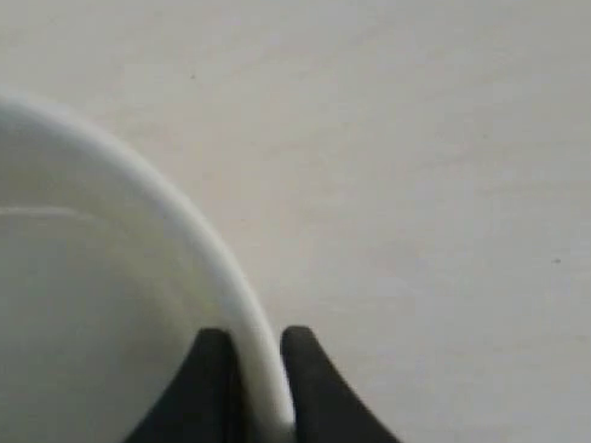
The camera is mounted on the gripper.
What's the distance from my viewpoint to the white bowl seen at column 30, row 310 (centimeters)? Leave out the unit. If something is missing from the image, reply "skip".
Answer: 13.0
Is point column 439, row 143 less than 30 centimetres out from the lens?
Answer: yes
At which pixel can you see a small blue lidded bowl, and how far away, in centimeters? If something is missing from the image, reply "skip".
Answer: skip
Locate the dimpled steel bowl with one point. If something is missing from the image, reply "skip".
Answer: skip
